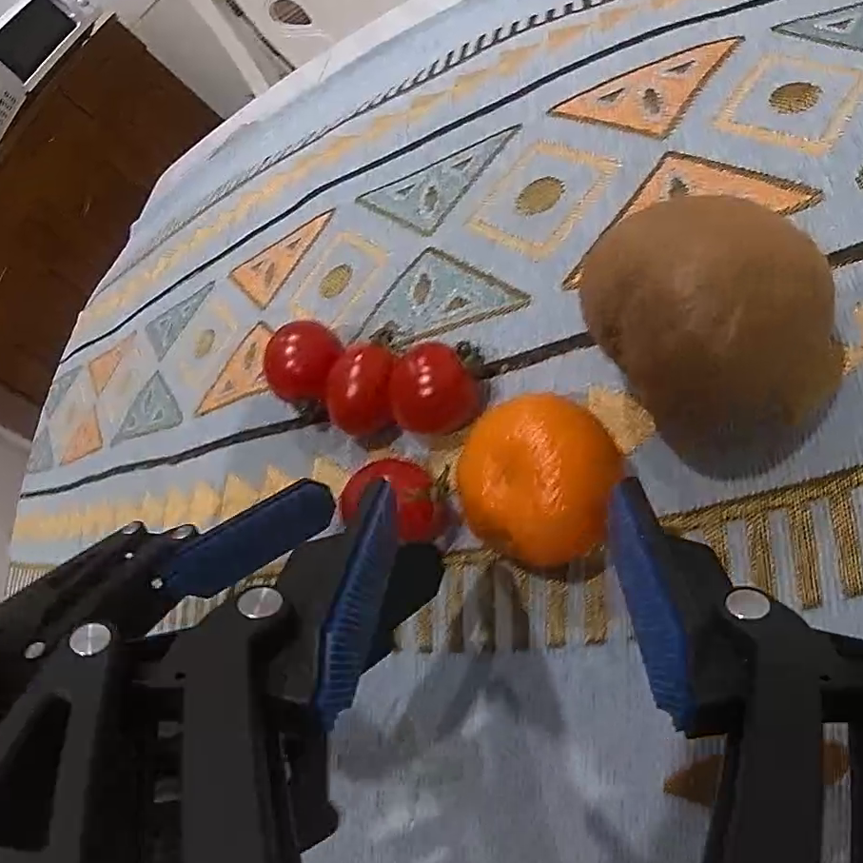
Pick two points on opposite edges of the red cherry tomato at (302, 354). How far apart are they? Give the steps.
Actual size: about 3.1 cm
Edges: (282, 399), (317, 322)
Size in the image = sqrt((317 - 282)^2 + (399 - 322)^2) = 85 px
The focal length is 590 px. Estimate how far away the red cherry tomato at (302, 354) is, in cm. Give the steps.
Distance = focal length * actual size / size in the image = 590 * 3.1 / 85 = 21.5 cm
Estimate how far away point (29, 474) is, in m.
0.371
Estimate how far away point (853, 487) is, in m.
0.117
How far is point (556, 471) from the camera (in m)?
0.128
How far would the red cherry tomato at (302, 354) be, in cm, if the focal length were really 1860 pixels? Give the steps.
Distance = focal length * actual size / size in the image = 1860 * 3.1 / 85 = 67.8 cm
